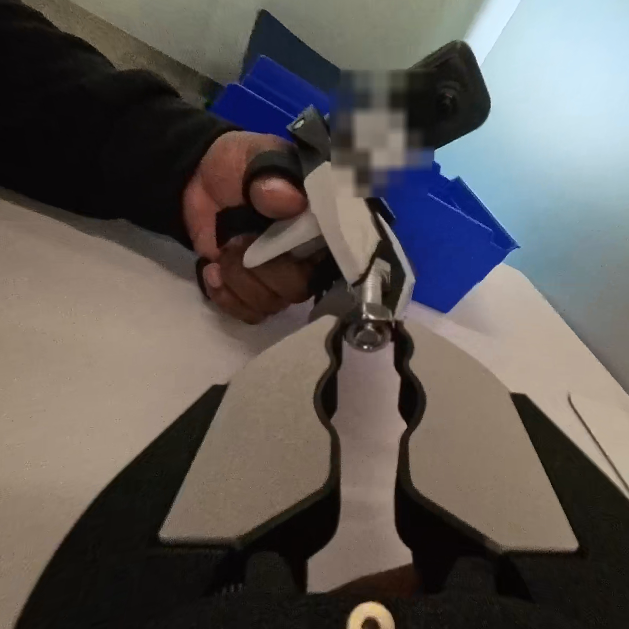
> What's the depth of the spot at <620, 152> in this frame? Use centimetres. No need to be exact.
64 cm
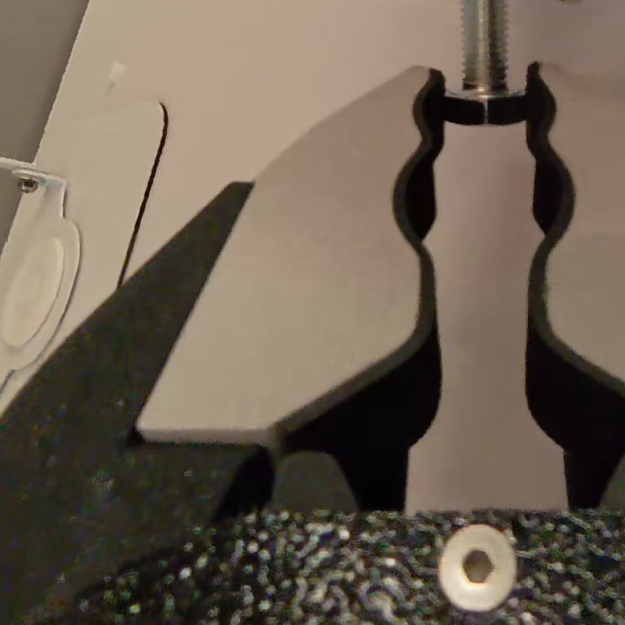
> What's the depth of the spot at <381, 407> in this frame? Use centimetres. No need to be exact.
7 cm
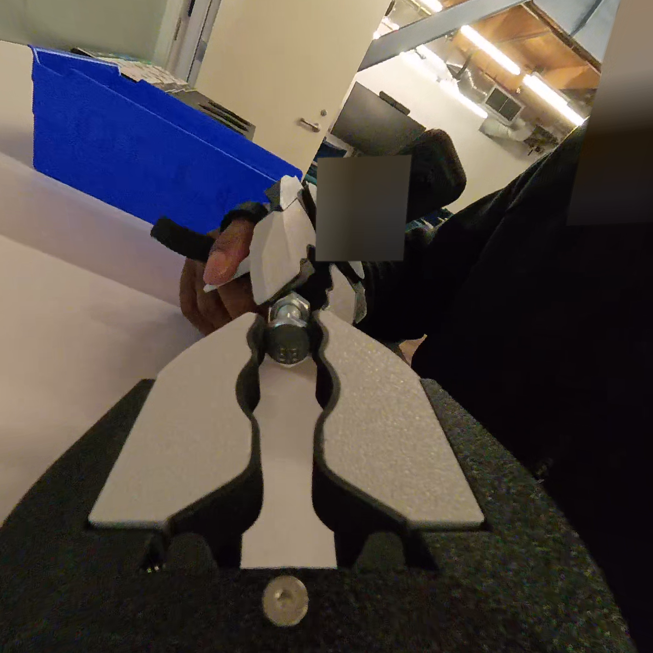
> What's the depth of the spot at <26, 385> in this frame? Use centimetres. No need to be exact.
16 cm
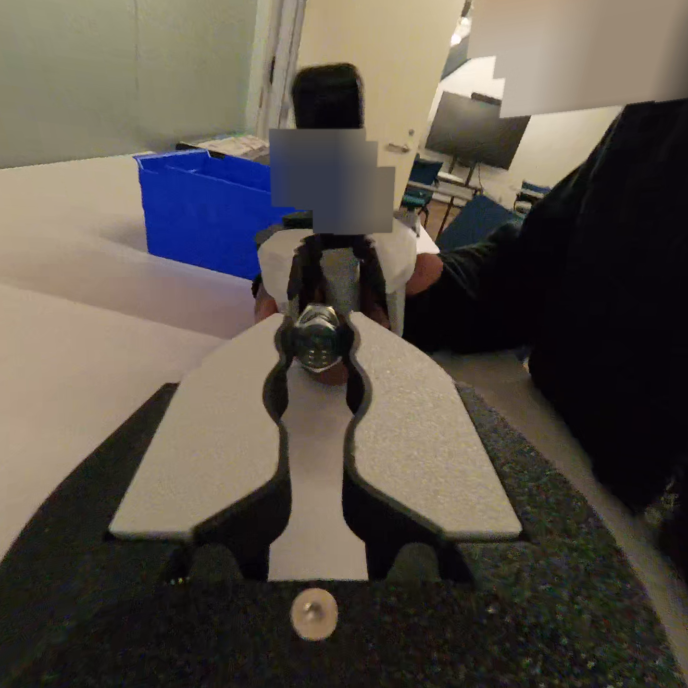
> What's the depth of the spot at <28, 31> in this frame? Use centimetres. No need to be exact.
57 cm
